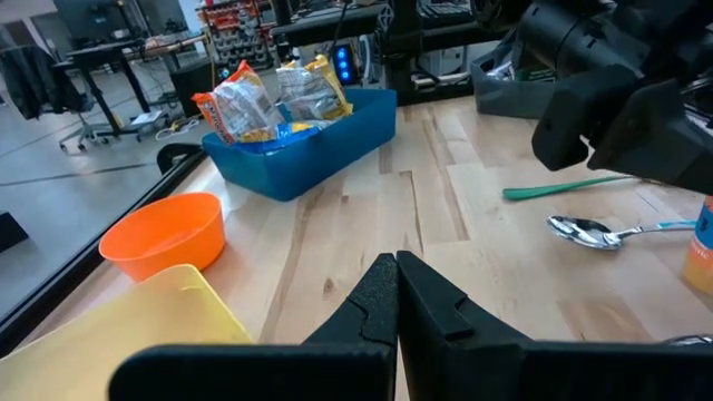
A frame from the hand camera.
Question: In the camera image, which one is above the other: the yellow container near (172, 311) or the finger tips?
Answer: In the camera image, the finger tips are above the yellow container near (172, 311).

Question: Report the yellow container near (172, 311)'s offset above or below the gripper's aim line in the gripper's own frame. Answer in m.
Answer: Move 0.11 m down.

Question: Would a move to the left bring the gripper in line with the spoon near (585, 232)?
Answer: No

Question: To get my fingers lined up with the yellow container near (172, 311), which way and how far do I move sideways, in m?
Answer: 0.15 m left, more or less.

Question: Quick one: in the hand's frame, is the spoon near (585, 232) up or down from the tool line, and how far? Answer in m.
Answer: Move 0.06 m down.

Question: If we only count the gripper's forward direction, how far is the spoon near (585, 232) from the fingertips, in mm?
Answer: It's 166 mm.

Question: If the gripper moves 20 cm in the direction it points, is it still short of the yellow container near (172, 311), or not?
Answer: No

